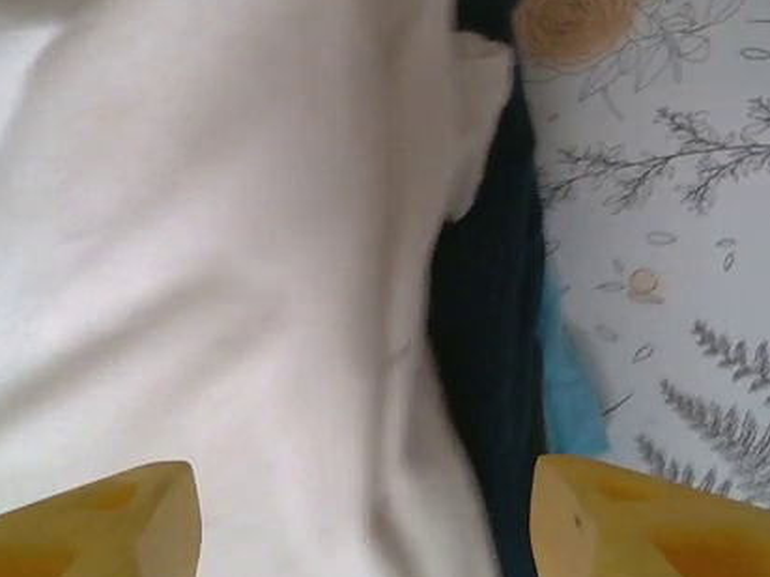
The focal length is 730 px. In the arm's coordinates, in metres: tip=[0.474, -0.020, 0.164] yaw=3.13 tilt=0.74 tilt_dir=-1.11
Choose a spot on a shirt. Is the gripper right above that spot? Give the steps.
Shirt: at (129, 236)
Spot straight below the gripper: (494, 438)
Offset right in the picture ≈ -0.070 m
Offset up in the picture ≈ 0.045 m
Picture right, in the arm's axes = (cos(yaw), sin(yaw)) = (cos(3.13), sin(3.13)) = (-1.000, 0.012)
Picture up, in the arm's axes = (-sin(yaw), cos(yaw)) = (-0.012, -1.000)
Move = offset right × picture right + offset up × picture up = -0.070 × (-1.000, 0.012) + 0.045 × (-0.012, -1.000) = (0.069, -0.046) m
Goal = tip + move = (0.474, -0.020) + (0.069, -0.046) = (0.543, -0.066) m
Length of the move = √(0.069² + (-0.046)²) = 0.083 m
Lined up (within 0.02 m)? 0.083 ≥ 0.02, so no
